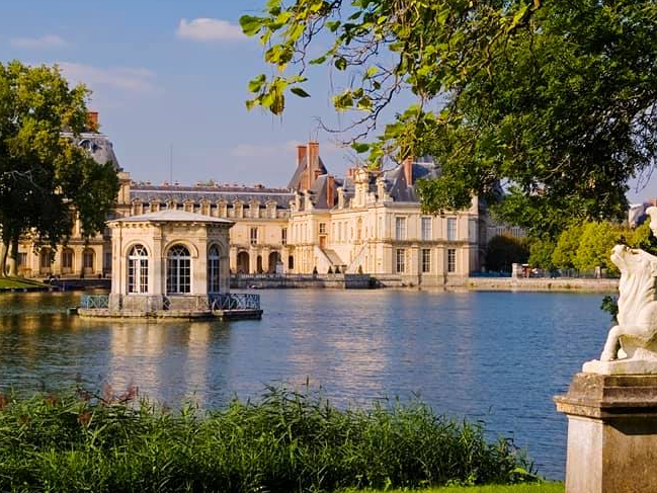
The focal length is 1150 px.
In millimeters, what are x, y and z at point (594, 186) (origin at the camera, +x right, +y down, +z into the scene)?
(2505, -563, 10740)

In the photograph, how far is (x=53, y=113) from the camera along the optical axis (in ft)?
181

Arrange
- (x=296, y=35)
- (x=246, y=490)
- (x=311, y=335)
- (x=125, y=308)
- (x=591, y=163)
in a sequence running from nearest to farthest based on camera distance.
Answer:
(x=296, y=35) → (x=246, y=490) → (x=591, y=163) → (x=311, y=335) → (x=125, y=308)

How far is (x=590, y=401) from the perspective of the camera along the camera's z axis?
230 inches

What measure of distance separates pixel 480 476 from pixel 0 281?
180 feet

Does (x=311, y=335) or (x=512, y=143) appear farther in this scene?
(x=311, y=335)

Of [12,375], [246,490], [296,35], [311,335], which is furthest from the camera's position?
[311,335]

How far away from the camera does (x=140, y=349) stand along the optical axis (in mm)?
27227

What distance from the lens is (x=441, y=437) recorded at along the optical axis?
389 inches

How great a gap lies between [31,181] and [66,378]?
28368 millimetres

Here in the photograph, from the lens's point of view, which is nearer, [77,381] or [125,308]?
[77,381]

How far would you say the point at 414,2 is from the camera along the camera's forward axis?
626cm

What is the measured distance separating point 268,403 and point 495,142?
12.9 feet

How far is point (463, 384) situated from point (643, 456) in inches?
619

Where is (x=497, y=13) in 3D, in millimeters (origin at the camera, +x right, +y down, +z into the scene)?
(1040, -1434, 7058)

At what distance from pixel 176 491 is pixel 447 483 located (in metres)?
2.29

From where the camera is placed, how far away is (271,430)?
31.4 ft

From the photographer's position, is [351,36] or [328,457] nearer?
[351,36]

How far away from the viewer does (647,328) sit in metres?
6.04

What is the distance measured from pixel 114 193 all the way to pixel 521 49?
51198 mm

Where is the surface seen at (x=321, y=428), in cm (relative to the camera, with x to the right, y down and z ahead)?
(-6, 157, 990)

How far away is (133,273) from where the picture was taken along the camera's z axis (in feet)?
131

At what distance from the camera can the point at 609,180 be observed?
10865 millimetres
